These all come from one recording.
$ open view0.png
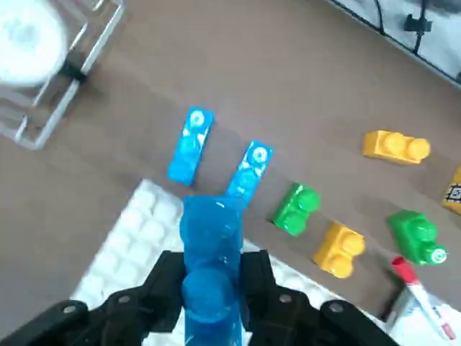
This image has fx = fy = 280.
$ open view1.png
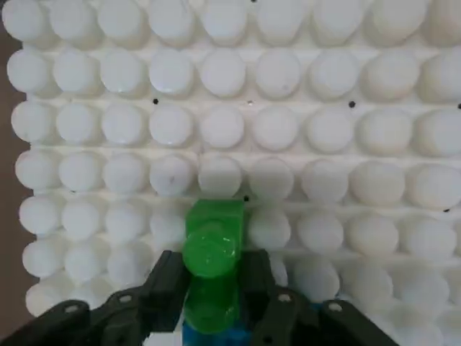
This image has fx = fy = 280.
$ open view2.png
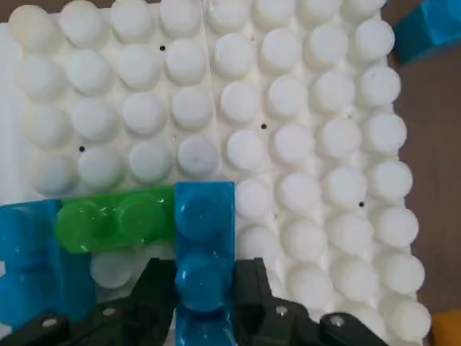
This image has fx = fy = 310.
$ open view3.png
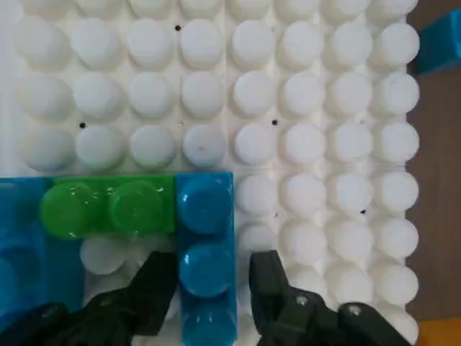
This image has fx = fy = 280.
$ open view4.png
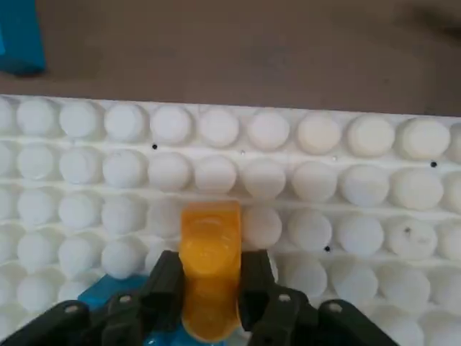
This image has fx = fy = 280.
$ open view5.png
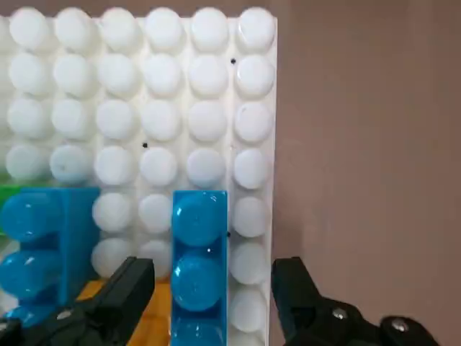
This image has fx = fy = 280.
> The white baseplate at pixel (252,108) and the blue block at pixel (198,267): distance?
The distance of the white baseplate at pixel (252,108) from the blue block at pixel (198,267) is about 105 mm.
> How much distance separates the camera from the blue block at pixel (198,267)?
In this image, the depth of the blue block at pixel (198,267) is roughly 140 mm.
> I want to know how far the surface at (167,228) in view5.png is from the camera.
Relative to the camera, the surface at (167,228) in view5.png sits at a depth of 188 mm.
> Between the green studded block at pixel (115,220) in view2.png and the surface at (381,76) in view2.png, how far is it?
The distance of the surface at (381,76) in view2.png from the green studded block at pixel (115,220) in view2.png is about 189 mm.
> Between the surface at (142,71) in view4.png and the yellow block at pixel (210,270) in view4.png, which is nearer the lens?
When the yellow block at pixel (210,270) in view4.png and the surface at (142,71) in view4.png are compared by distance to the camera, the closer is the yellow block at pixel (210,270) in view4.png.
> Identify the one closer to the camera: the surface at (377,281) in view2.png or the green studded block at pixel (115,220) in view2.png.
When the surface at (377,281) in view2.png and the green studded block at pixel (115,220) in view2.png are compared by distance to the camera, the closer is the green studded block at pixel (115,220) in view2.png.
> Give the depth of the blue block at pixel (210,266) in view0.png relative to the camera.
The z-distance from the camera to the blue block at pixel (210,266) in view0.png is 120 mm.
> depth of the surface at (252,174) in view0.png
The z-distance from the camera to the surface at (252,174) in view0.png is 336 mm.
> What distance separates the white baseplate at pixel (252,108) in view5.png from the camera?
From where the picture was taken, the white baseplate at pixel (252,108) in view5.png is about 184 mm away.
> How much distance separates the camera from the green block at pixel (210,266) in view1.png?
The scene depth at the green block at pixel (210,266) in view1.png is 125 mm.
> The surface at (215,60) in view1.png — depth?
The range from the camera to the surface at (215,60) in view1.png is 162 mm.
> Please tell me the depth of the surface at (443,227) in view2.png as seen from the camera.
Relative to the camera, the surface at (443,227) in view2.png sits at a depth of 245 mm.
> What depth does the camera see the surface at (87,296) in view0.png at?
From the lens, the surface at (87,296) in view0.png is about 350 mm away.
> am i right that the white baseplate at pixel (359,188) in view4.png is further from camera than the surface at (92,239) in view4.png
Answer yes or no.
No.
